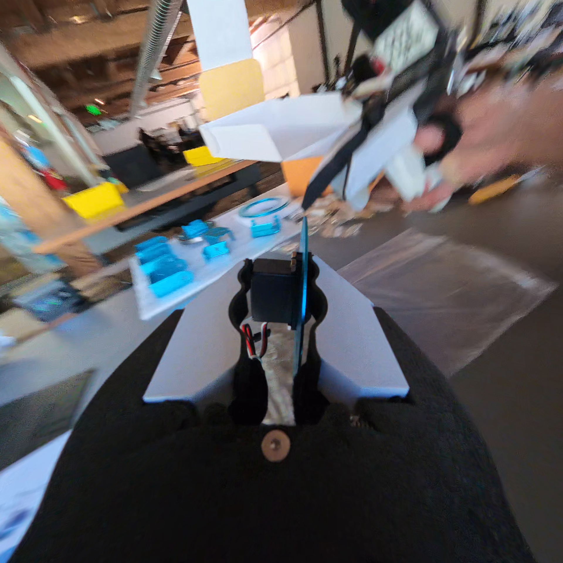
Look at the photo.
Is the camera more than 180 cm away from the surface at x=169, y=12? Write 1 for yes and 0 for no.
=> 1
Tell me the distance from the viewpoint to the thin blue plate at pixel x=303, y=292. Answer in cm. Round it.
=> Estimated at 11 cm.
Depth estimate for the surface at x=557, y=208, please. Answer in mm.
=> That's 301 mm.
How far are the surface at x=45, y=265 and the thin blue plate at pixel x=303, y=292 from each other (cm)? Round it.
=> approx 446 cm
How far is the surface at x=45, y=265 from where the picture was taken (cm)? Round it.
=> Roughly 321 cm.
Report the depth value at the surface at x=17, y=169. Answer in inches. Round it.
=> The depth is 68 in.
